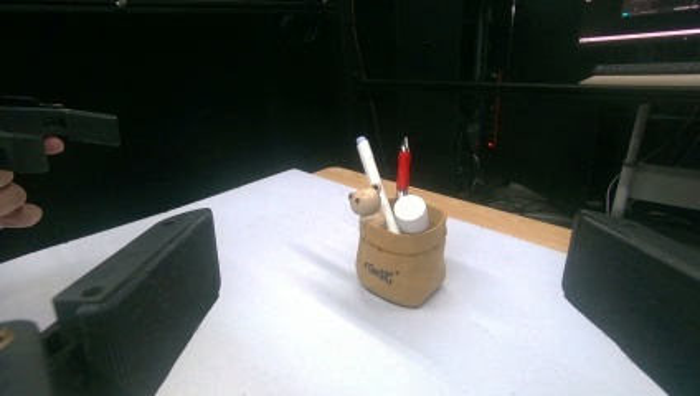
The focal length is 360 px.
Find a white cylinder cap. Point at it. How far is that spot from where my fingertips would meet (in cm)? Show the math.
Where the fingertips would meet: pixel (379, 219), depth ≈ 11.2 cm
White cylinder cap: pixel (410, 207), depth ≈ 28.3 cm
Forward = object depth − fingertip depth = 28.3 − 11.2 = 17.1 cm
Right of the fingertips ≈ 3.8 cm
Down from the fingertips ≈ 0.1 cm
Total distance = √(forward² + right² + down²) = √(17.1² + 3.8² + 0.1²) = 17.5 cm
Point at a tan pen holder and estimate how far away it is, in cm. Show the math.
Position in the image: (400, 264)
Edge pixels: (357, 256), (443, 256)
Span in pixels = 443 − 357 = 86 px
Real span ≈ 7.8 cm
Distance = focal length × real span / span in pixels = 360 × 7.8 / 86 = 32.7 cm
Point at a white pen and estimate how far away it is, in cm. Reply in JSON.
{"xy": [364, 144], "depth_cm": 36.3}
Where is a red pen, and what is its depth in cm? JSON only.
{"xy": [405, 152], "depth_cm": 35.2}
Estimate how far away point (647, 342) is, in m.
0.060
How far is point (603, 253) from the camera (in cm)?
6.9
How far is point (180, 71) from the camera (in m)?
1.149
